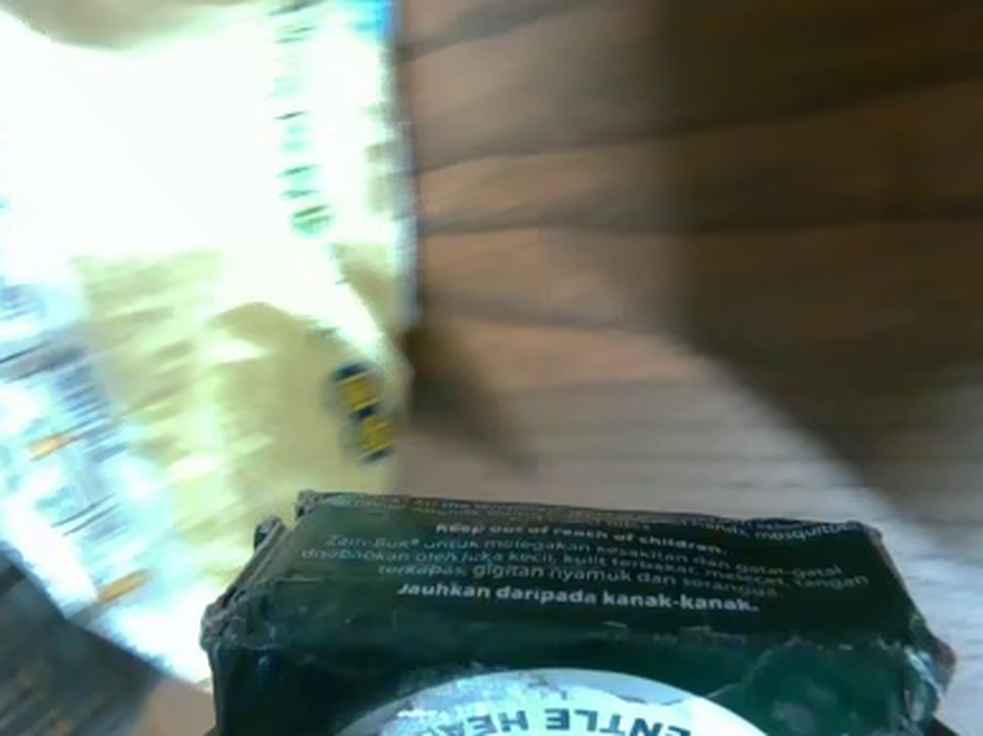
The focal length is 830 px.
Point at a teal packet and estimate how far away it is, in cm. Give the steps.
Position in the image: (575, 709)
Edge pixels: (217, 704), (936, 704)
Apparent size = 936 - 217 = 719 px
True size ≈ 5.8 cm
Depth = focal length · true size / apparent size = 830 · 5.8 / 719 = 6.7 cm
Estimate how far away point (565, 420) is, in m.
0.155
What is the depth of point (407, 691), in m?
0.066
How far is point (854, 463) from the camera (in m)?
0.119
